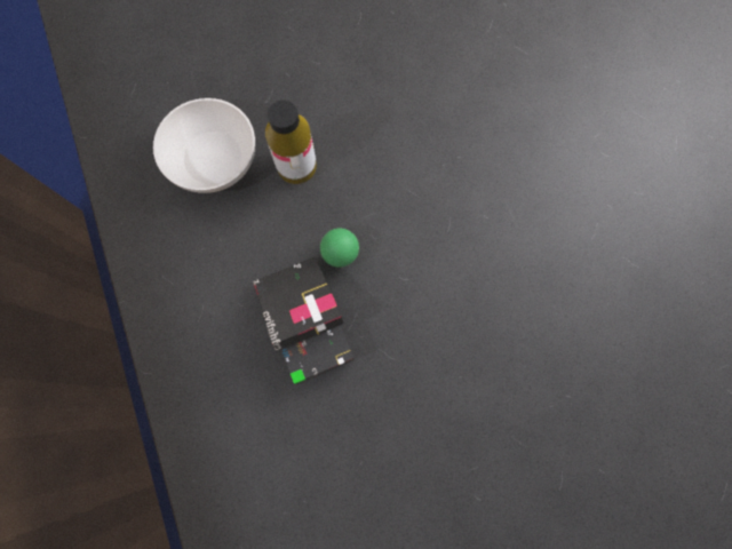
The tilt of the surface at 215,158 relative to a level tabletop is 0°.
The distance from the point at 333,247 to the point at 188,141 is 9 in.
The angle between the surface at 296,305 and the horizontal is 26°.
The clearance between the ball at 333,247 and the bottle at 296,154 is 3 in.
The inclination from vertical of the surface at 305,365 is 90°.
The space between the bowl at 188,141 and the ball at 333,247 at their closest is 5 in.
